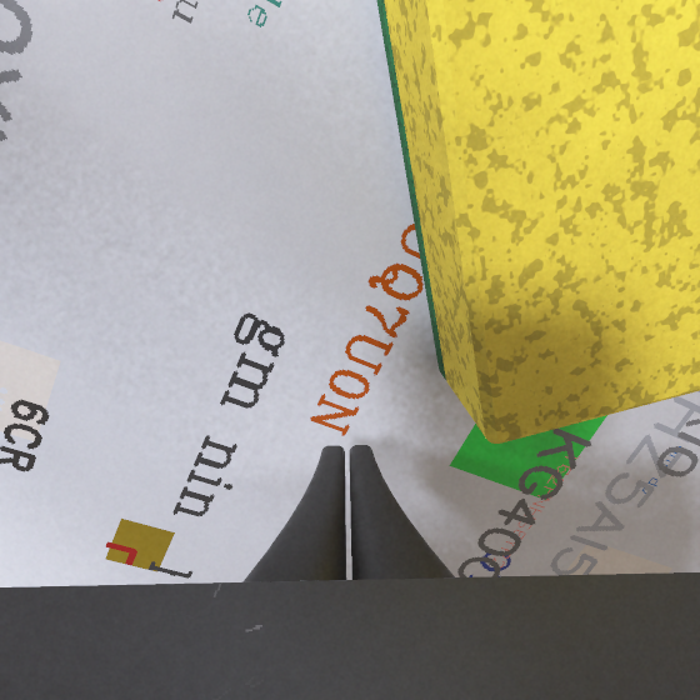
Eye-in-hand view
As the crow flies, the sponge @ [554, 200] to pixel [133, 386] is eleven centimetres.
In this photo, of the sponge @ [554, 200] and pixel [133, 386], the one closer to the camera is the sponge @ [554, 200].
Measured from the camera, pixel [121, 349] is thirteen centimetres away.
